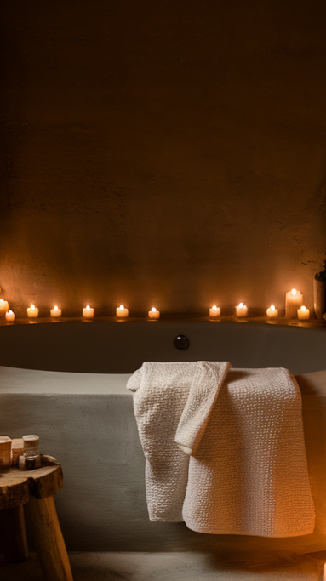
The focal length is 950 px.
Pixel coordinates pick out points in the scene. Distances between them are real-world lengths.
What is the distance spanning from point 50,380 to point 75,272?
43.9 inches

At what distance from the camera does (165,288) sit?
400cm

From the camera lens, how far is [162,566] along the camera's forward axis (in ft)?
9.07

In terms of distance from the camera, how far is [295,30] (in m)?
3.83

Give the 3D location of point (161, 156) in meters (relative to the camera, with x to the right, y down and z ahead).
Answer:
(-0.01, -0.56, 3.91)

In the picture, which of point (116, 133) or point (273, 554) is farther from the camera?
point (116, 133)

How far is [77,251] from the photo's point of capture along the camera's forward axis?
3.97m

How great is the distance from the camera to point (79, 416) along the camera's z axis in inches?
110

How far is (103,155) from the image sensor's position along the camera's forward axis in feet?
12.8

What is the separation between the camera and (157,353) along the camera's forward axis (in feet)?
12.4

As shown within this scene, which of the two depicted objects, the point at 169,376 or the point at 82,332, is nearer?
the point at 169,376

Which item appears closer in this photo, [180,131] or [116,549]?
[116,549]

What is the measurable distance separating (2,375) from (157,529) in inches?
26.9

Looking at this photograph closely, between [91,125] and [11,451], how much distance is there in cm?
175

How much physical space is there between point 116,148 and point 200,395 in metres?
1.54

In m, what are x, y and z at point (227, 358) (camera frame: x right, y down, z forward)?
(0.25, 0.27, 3.76)

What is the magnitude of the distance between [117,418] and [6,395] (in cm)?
34

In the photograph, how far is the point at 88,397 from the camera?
110 inches

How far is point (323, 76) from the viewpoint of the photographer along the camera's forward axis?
3848mm

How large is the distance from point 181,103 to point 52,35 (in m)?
0.60

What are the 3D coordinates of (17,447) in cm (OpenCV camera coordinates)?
(-39, 42, 257)
